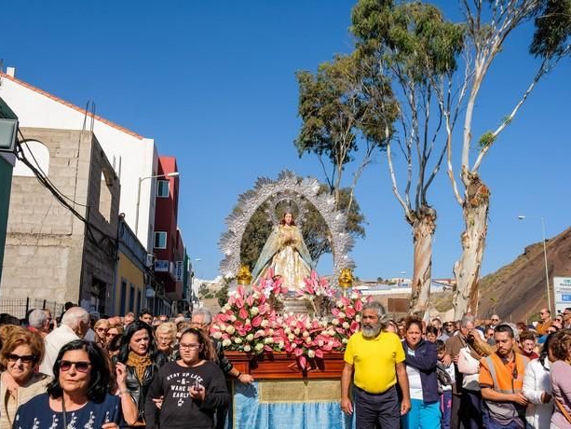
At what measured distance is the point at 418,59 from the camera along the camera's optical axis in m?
19.1

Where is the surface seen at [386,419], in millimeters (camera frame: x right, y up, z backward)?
(921, -1871, -5610)

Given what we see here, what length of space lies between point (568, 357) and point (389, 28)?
1682 cm

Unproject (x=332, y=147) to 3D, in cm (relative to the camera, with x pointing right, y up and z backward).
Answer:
(197, 282, -2597)

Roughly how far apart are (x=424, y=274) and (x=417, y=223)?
5.62 ft

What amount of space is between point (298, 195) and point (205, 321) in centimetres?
320

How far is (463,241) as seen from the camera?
1678cm

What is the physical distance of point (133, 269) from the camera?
25.8 meters

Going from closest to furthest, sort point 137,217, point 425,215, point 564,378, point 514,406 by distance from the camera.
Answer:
1. point 564,378
2. point 514,406
3. point 425,215
4. point 137,217

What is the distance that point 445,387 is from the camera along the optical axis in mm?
8346

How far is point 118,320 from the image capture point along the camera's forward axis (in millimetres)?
8934

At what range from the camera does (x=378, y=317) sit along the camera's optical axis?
5.83 metres

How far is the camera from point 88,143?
1634cm

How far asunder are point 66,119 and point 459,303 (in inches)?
761

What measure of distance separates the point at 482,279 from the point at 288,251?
71.9 m

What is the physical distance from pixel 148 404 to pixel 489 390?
295 cm

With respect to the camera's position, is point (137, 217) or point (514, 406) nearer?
point (514, 406)

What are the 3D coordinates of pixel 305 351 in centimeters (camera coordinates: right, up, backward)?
(20, -142, -639)

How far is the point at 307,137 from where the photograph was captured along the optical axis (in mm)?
25769

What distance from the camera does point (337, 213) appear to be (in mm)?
9768

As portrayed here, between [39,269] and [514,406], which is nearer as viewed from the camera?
[514,406]

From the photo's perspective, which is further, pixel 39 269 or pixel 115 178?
pixel 115 178

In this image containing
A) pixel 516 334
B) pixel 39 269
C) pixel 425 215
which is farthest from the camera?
pixel 425 215
